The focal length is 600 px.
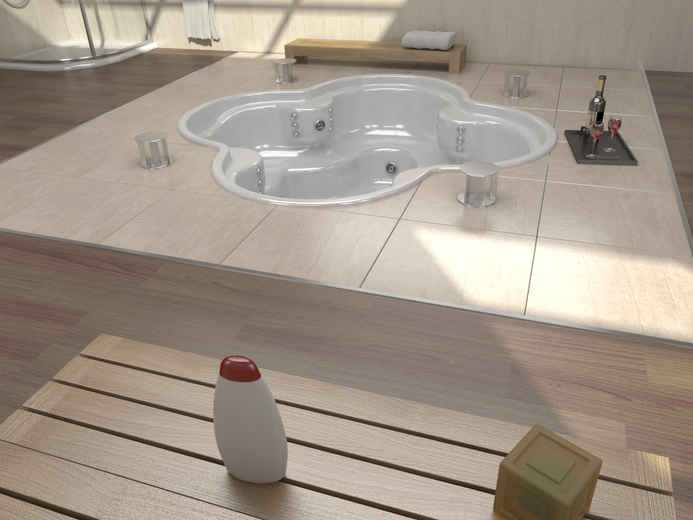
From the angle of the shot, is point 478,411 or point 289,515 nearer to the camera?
point 289,515

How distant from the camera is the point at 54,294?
6.24 feet

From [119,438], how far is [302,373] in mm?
494

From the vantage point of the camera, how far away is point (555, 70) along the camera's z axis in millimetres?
4064

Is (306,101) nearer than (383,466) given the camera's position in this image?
No

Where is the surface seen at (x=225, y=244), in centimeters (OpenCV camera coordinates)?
(-43, -5, 214)

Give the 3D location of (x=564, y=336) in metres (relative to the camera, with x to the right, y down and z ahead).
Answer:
(0.59, 0.21, 1.64)

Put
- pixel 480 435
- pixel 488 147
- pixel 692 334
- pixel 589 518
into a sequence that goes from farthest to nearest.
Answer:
pixel 488 147 → pixel 692 334 → pixel 480 435 → pixel 589 518

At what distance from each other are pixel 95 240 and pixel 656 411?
1.88m

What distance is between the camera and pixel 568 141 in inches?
113

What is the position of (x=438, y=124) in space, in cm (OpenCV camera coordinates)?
(54, -79, 353)

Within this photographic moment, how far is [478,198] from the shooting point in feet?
7.67

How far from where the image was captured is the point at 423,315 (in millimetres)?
1746

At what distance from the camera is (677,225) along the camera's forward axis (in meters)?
2.15

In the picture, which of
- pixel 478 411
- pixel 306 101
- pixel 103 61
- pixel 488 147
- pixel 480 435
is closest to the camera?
pixel 480 435

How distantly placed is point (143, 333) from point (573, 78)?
3266 mm

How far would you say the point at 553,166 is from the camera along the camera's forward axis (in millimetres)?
2647

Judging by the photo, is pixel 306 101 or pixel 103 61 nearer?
pixel 306 101

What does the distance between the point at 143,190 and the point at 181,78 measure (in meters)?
1.91

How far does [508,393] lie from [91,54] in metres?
4.32

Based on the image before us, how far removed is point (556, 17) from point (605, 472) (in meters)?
3.65

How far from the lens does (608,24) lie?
3.92 m

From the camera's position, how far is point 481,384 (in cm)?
149
